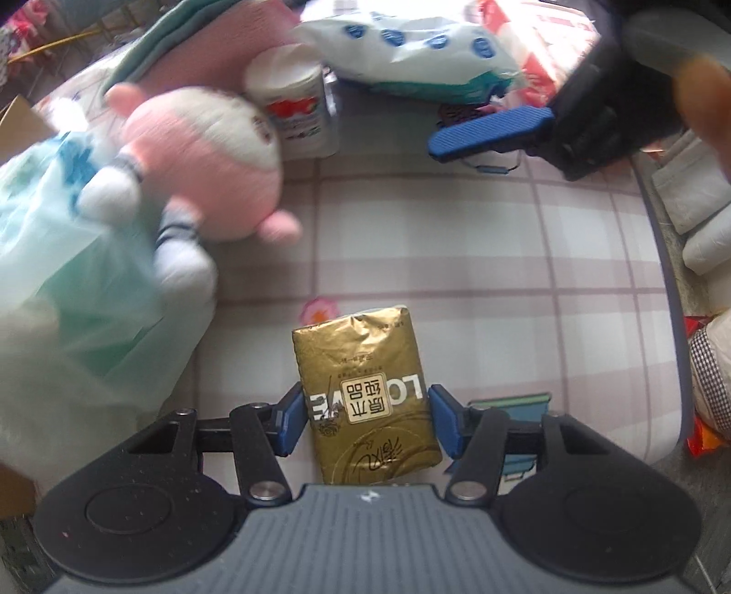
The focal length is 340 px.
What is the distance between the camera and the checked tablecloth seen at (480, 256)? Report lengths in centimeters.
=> approx. 19.3 cm
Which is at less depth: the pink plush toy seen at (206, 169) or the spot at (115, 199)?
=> the spot at (115, 199)
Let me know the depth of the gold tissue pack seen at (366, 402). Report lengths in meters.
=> approx. 0.128 m
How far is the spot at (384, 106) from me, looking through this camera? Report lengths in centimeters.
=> approx. 21.7 cm
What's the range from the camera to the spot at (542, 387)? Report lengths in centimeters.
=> approx. 17.6 cm
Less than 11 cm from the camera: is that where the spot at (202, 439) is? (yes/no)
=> yes
